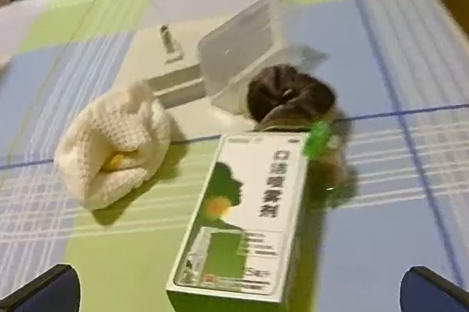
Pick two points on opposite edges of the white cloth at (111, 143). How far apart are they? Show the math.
Real size ~ 6.1 cm
Edge pixels: (87, 106), (139, 185)
Size in pixels = sqrt((139 - 87)**2 + (185 - 106)**2) = 95 px
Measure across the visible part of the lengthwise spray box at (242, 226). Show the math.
Real size ~ 5.6 cm
Edge pixels: (190, 220), (297, 233)
Size in pixels = sqrt((297 - 190)**2 + (233 - 220)**2) = 108 px
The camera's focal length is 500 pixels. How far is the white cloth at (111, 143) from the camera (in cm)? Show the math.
Distance from the camera = focal length * real size / size in pixels = 500 * 6.1 / 95 = 32.1 cm
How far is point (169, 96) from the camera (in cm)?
37.6
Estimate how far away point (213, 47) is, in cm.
34.0
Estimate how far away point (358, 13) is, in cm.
44.4
